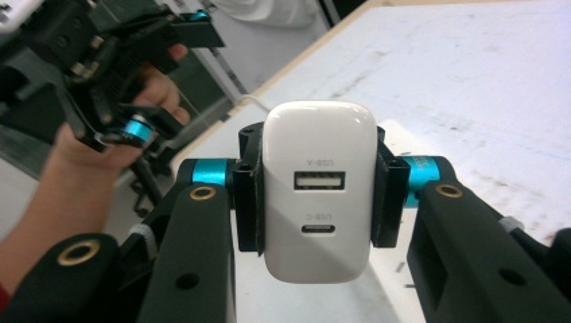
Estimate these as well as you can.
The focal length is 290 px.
**Question:** What is the distance between the camera and the charger near (x=321, y=193)? Answer in cm.
**Answer:** 8.7 centimetres

**Question:** Report the depth value at pixel (x=97, y=89). Answer in cm.
**Answer:** 21.2 centimetres

**Question:** What's the distance from my viewpoint to pixel (x=419, y=121)? Answer in cm.
**Answer:** 30.5 centimetres

**Question:** Which of the two, pixel (x=362, y=58) or pixel (x=256, y=20), is further from the camera?
**Answer:** Pixel (x=256, y=20)

